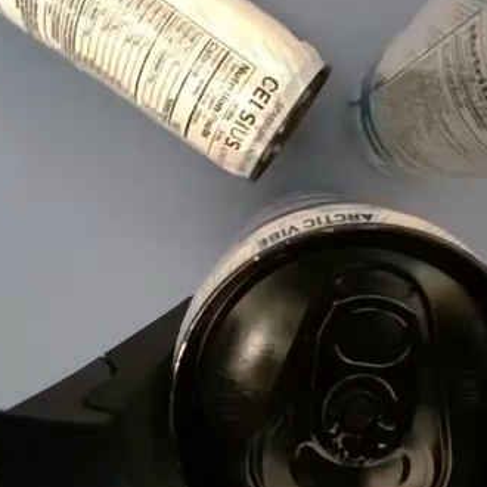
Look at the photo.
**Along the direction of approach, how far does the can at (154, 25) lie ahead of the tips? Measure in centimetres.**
7.2

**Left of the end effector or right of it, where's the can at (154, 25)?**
left

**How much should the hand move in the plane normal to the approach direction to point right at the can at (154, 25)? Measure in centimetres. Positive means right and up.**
-5.5, 6.7

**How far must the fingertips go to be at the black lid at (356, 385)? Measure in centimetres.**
3.7

